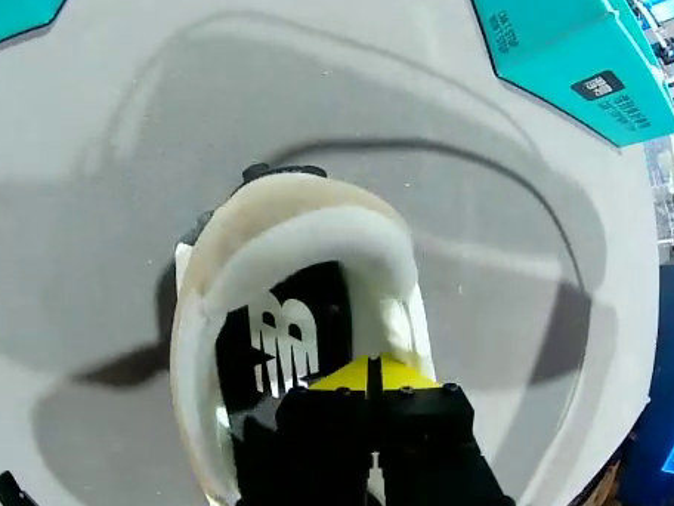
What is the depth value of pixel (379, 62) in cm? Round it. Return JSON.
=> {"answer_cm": 19}
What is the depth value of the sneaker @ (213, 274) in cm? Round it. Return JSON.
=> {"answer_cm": 7}
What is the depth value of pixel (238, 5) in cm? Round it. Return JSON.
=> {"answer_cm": 16}
